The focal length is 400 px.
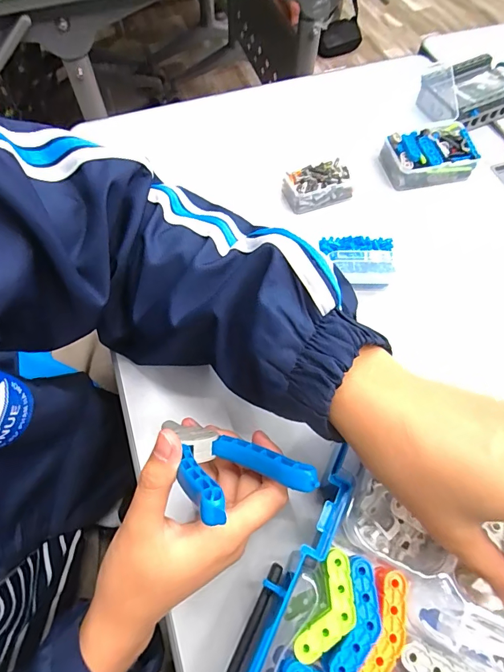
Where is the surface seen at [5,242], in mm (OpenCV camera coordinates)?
(-130, -49, 212)

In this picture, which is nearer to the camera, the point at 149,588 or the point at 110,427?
the point at 149,588

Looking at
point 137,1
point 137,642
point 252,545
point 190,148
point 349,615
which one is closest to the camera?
point 349,615

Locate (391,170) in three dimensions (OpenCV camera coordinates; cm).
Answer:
(15.3, -18.1, 43.9)

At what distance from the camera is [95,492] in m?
0.405

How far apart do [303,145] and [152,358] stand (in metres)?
0.448

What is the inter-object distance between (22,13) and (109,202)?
648 millimetres

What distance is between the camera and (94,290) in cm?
26.4

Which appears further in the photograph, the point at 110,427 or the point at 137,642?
the point at 110,427

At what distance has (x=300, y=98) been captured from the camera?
0.549 m

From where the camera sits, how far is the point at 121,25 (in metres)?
1.662

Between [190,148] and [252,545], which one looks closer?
[252,545]

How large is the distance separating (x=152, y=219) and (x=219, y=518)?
0.627 feet

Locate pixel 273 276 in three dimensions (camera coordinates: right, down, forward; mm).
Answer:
(11, -32, 215)

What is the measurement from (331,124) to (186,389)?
0.466m

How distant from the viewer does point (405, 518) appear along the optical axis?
247mm

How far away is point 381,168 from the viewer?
0.457 metres

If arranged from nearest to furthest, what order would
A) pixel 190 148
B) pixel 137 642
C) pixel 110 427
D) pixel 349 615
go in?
1. pixel 349 615
2. pixel 137 642
3. pixel 110 427
4. pixel 190 148

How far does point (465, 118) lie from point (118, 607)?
0.572 metres

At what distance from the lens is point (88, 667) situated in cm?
23.1

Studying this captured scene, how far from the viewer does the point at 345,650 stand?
210 millimetres

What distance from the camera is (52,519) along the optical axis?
14.51 inches

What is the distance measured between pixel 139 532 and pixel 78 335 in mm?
156
